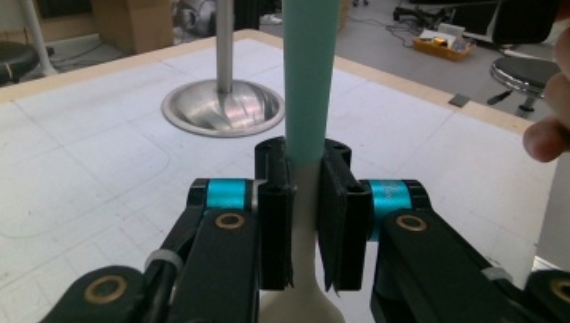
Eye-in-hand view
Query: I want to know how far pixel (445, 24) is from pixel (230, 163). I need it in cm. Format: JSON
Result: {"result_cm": 327}
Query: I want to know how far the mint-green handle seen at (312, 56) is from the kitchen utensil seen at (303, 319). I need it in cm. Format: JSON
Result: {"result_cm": 8}
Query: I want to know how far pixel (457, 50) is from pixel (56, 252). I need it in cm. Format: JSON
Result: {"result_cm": 297}
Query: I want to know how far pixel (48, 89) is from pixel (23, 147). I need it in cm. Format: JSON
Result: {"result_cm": 14}
